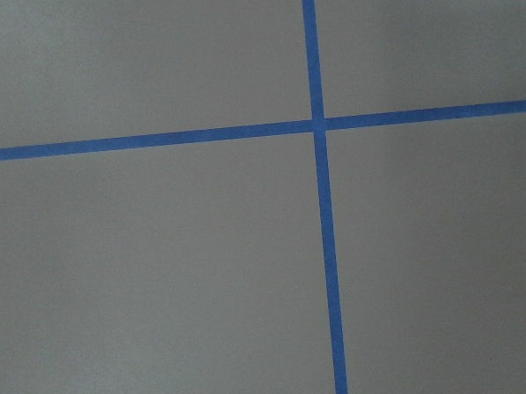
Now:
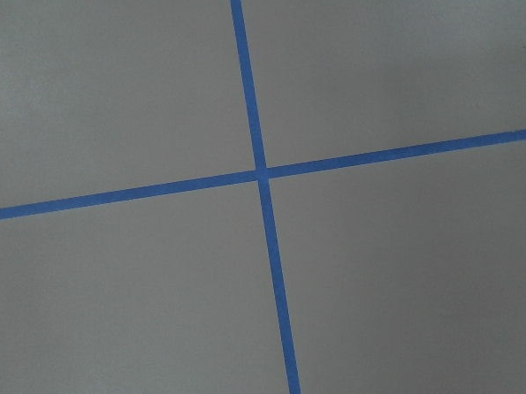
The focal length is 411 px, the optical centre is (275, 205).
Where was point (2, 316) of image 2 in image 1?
[25, 264]
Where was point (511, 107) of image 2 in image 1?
out of view
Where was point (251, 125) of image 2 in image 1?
[309, 69]
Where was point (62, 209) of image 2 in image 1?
[94, 151]
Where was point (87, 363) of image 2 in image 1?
[115, 320]
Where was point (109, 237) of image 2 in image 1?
[145, 185]
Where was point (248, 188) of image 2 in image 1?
[302, 139]
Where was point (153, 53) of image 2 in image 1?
out of view
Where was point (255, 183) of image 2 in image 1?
[311, 134]
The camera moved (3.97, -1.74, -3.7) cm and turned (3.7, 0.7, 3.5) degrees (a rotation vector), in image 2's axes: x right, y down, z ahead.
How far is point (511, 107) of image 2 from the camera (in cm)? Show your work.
In image 1: out of view, so can't triangulate
Depth by eye ≈ 37.9 cm
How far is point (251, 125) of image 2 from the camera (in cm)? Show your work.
In image 1: (309, 69)
Lens distortion: small
Without the rotation = (309, 69) rotated by (-3.7, -0.7, -3.5) degrees = (296, 96)
Parallax in x = 296 - 251 = 45 px
Pixels from centre = 296 - 275 = 21 px
Depth = (focal length × move right - pixels from centre × move ahead) / parallax = (411 × 3.97 - 21 × (-3.7)) / 45 = (1631.67 - (-77.7)) / 45 = 1709.37 / 45 = 38.0 cm
